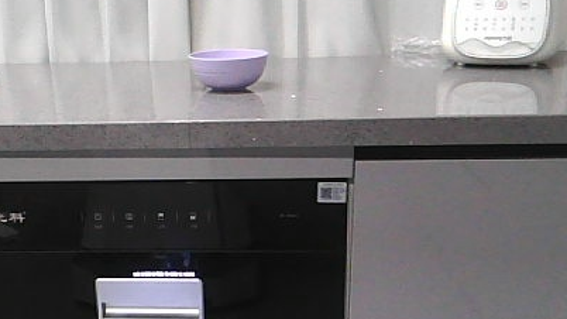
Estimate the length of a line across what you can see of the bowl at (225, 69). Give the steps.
Actual size ≈ 11.4 cm
Endpoints: (192, 69), (263, 69)
Size in the image = 263 − 192 = 71 px
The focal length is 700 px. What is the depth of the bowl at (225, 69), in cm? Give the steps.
Depth = focal length × actual size ÷ size in the image = 700 × 11.4 ÷ 71 = 112.4 cm
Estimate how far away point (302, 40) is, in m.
1.52
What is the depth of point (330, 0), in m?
1.49
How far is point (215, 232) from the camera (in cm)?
100.6
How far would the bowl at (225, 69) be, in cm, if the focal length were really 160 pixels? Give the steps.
Depth = focal length × actual size ÷ size in the image = 160 × 11.4 ÷ 71 = 25.7 cm
